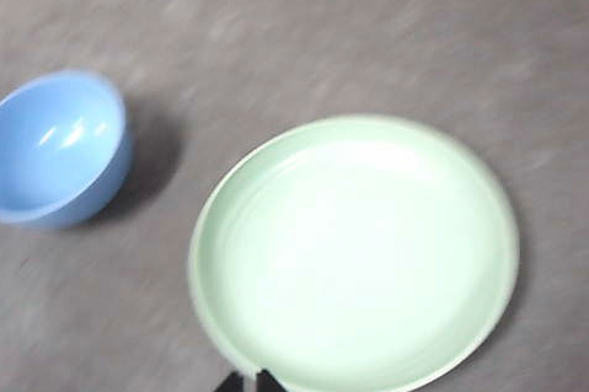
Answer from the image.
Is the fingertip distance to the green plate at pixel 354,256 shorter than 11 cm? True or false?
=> false
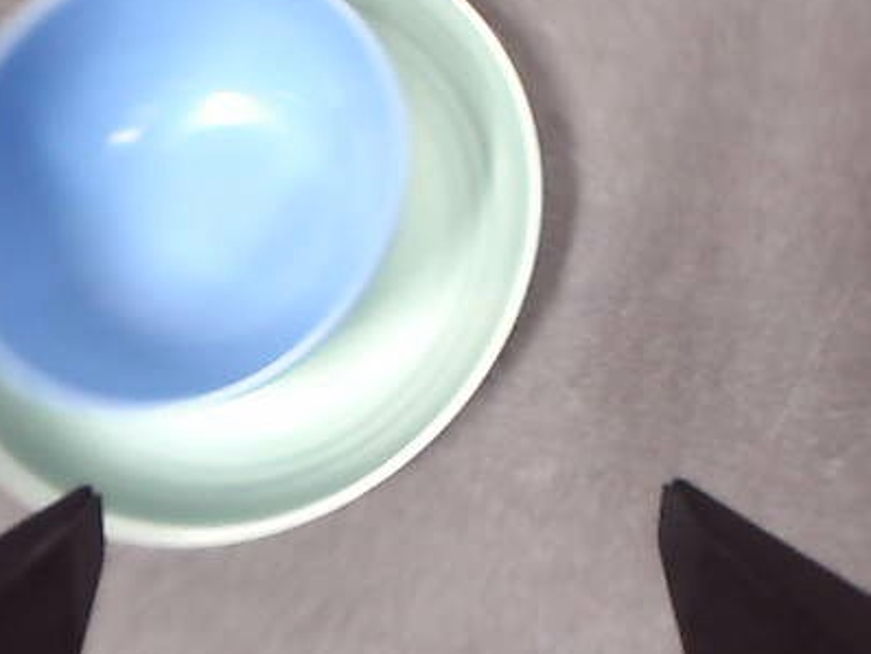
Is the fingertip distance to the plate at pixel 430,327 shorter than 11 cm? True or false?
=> false
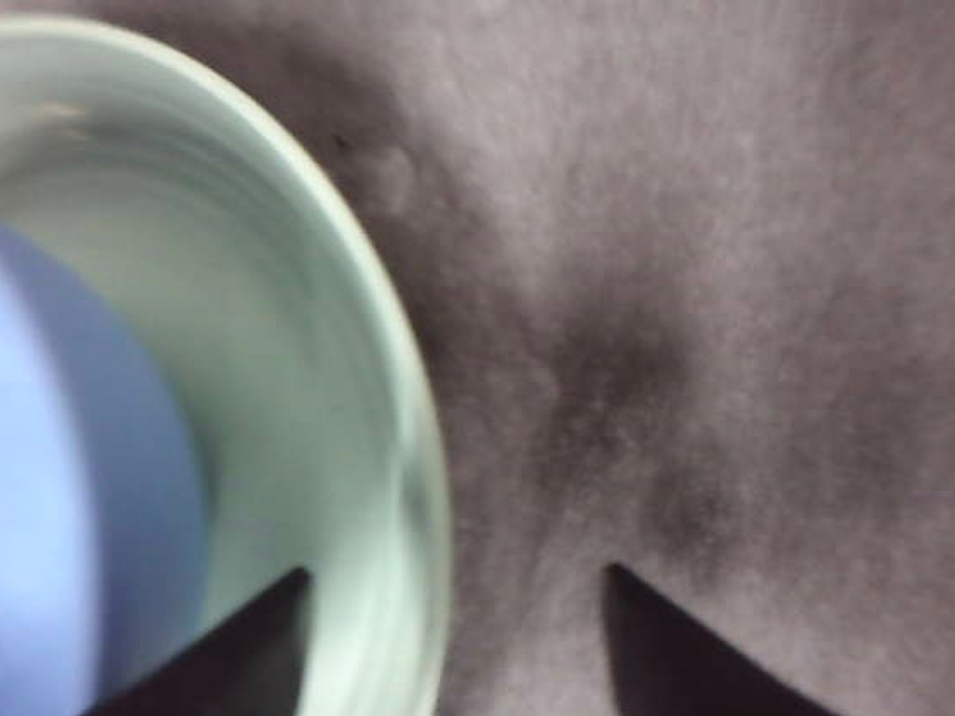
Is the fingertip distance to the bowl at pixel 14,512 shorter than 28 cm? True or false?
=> true
